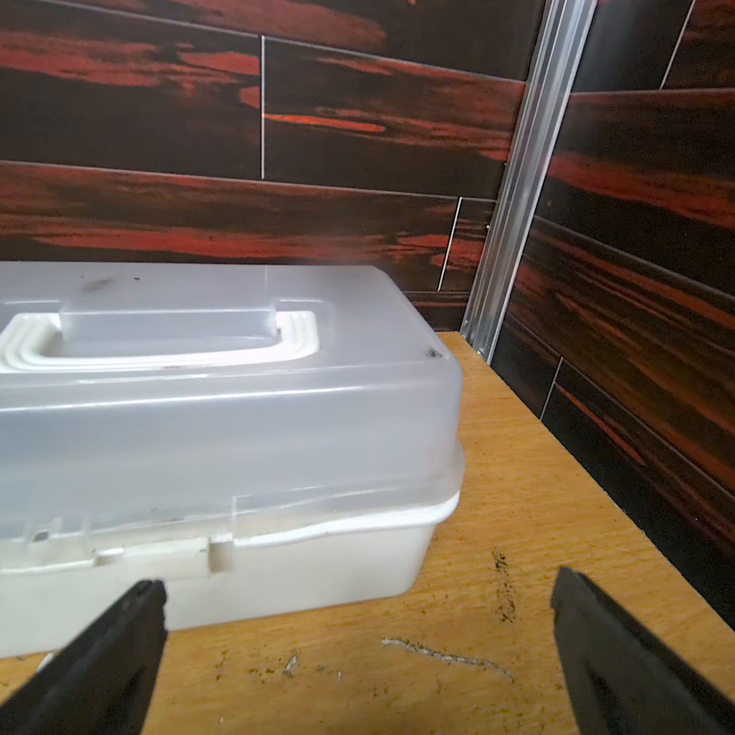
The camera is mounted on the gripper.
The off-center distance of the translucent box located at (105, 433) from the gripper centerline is 9.4 centimetres left.
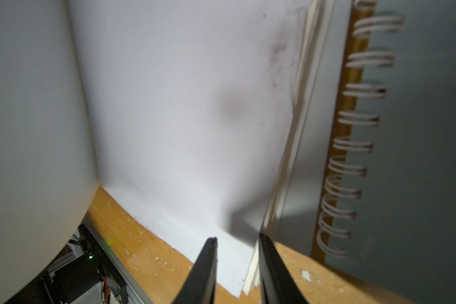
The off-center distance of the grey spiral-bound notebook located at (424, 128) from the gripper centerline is 5.6 centimetres right.
